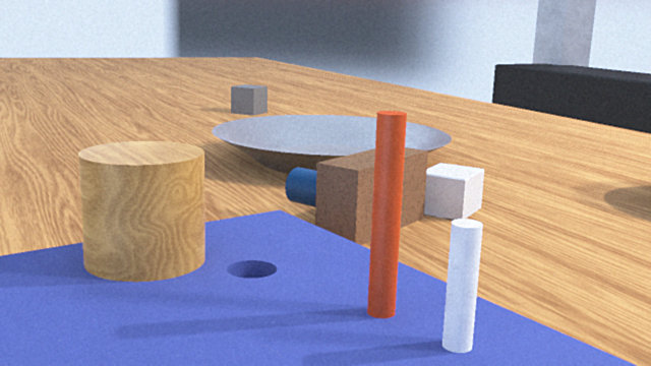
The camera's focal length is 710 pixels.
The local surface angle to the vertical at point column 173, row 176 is 0 deg.
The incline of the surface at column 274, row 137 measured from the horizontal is 27 deg.
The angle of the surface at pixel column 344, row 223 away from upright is 0 deg.
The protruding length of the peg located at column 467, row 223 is 4 centimeters.
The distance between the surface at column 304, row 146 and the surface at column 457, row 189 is 21 centimeters.
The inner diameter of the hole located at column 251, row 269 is 2 centimeters.
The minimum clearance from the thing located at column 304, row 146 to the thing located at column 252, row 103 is 15 centimeters.
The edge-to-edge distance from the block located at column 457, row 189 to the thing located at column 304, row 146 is 4 centimeters.
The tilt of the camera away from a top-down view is 76 deg.
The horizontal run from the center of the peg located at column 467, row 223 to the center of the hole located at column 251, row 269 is 9 centimeters.
